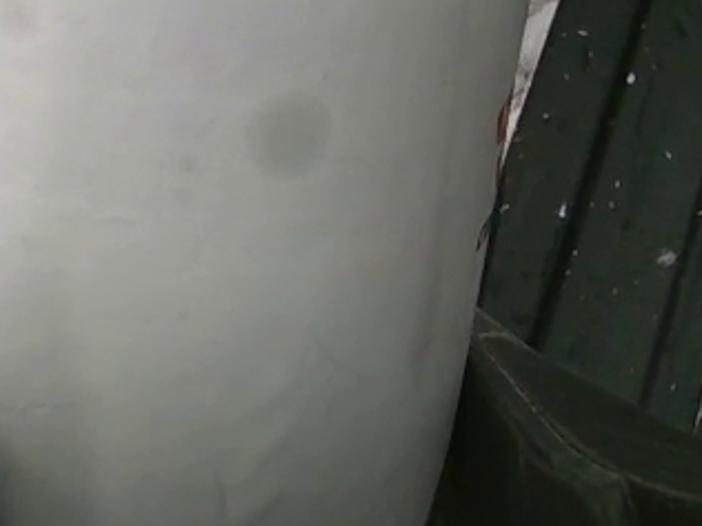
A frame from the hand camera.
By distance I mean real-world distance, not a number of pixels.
distance from point (x=647, y=476) to point (x=87, y=285)?

About 1.9 in, straight-line.

What's the length of the vector from point (x=372, y=353) to point (x=592, y=367)?

~11.2 in

Find the distance between point (x=52, y=365) and the camera.

3.1 in.

How far is point (x=29, y=12) from where the picture was taken?

2.5 in or so.

